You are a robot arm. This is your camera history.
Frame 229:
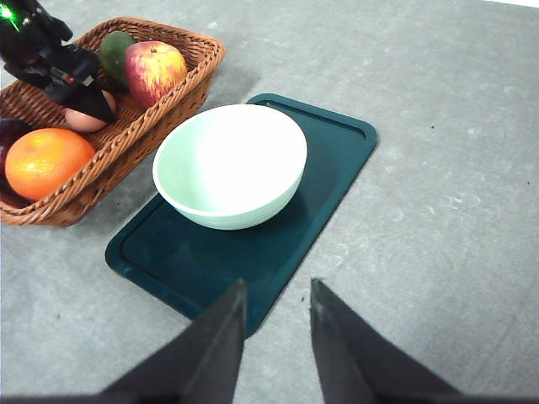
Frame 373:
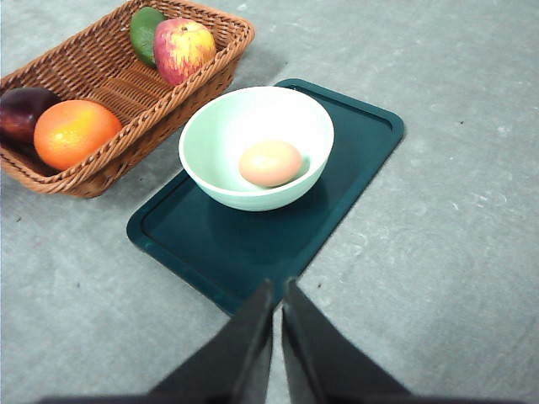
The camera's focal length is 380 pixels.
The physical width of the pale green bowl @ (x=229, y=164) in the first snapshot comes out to 12.6 cm.
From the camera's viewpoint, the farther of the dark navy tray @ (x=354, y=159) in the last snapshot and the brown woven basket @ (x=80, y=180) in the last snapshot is the dark navy tray.
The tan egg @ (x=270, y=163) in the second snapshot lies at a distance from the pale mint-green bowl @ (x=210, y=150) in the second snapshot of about 6.4 cm.
